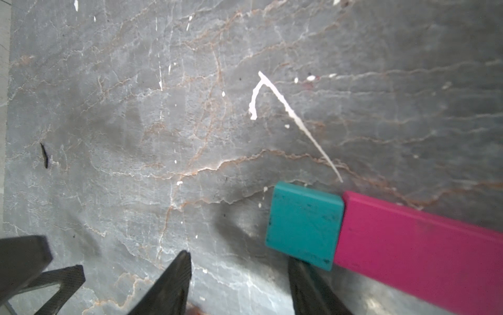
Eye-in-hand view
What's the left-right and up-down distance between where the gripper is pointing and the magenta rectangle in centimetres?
right: 6.6 cm; up: 2.8 cm

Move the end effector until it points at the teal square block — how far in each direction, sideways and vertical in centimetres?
right: 2.8 cm; up: 2.5 cm

